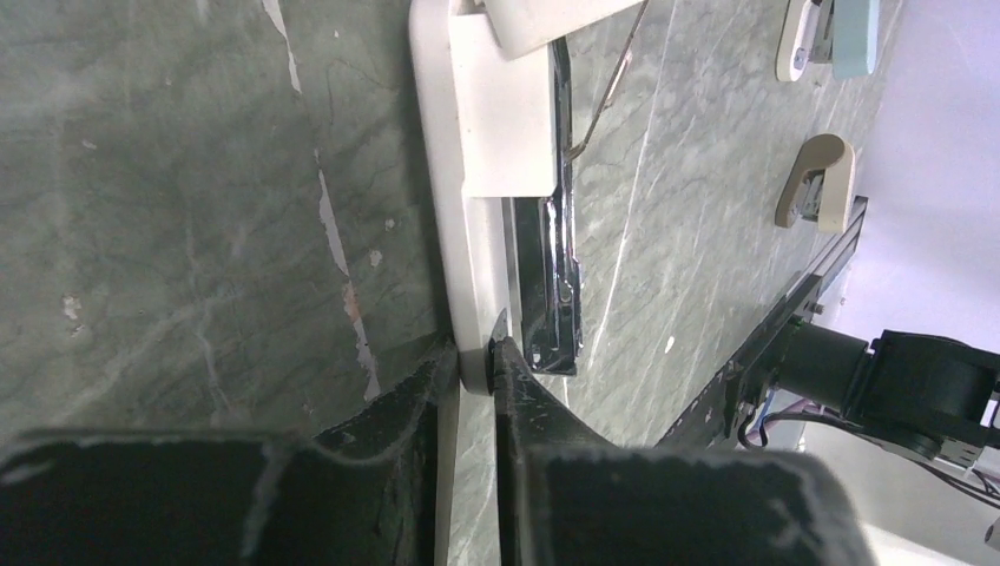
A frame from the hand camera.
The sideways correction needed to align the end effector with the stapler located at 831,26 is 6.9 in right.
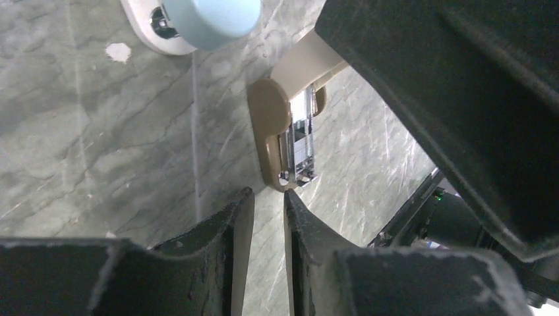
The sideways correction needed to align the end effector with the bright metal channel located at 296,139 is 0.6 in right.
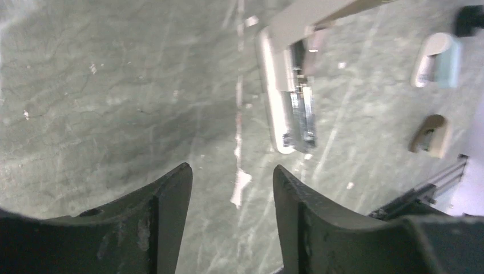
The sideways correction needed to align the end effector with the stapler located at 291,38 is 1.4 in right.
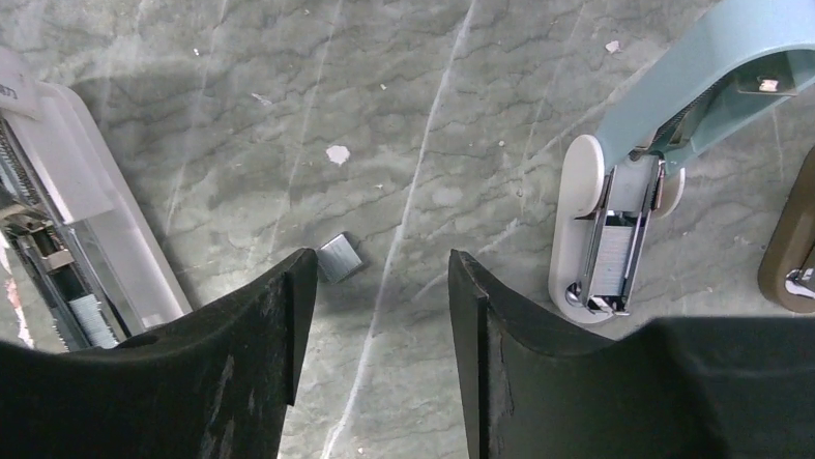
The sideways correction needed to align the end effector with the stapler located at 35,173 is 3.6 in left.
